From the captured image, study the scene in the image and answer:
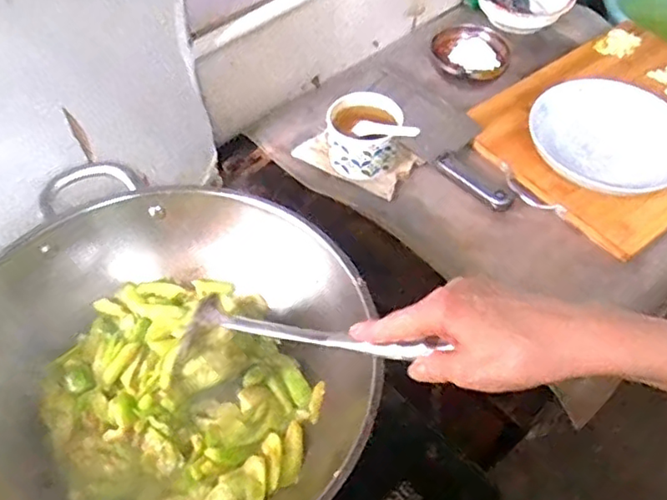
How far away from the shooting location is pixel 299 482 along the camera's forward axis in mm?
496

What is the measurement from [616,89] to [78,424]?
70.8 centimetres

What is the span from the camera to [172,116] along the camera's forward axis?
68.8cm

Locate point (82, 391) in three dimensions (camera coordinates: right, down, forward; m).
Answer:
(-0.221, 0.124, 0.548)

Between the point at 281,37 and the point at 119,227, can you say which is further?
the point at 281,37

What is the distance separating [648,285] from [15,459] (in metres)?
0.643

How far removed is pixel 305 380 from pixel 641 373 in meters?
0.308

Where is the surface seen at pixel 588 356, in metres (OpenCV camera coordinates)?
(0.137, 0.057, 0.325)

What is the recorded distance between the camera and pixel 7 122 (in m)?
0.570

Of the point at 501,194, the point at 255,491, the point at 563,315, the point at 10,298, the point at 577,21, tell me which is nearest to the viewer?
the point at 563,315

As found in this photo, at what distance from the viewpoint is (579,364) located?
0.326 m

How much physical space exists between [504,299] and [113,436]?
13.79 inches

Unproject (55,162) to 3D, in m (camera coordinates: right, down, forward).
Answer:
(-0.273, -0.086, 0.615)

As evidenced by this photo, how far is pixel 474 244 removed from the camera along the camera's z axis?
2.239 ft

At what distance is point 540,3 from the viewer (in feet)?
3.178

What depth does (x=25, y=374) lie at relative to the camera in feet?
1.751

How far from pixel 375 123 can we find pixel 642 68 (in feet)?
1.390

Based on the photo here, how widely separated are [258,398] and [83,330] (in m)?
0.180

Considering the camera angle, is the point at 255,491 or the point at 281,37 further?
the point at 281,37

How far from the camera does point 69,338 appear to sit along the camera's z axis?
0.574 m

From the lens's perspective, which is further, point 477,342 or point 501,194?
point 501,194

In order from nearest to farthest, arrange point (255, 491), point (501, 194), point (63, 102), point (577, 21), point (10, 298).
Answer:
point (255, 491) < point (10, 298) < point (63, 102) < point (501, 194) < point (577, 21)

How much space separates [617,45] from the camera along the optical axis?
88.0 cm
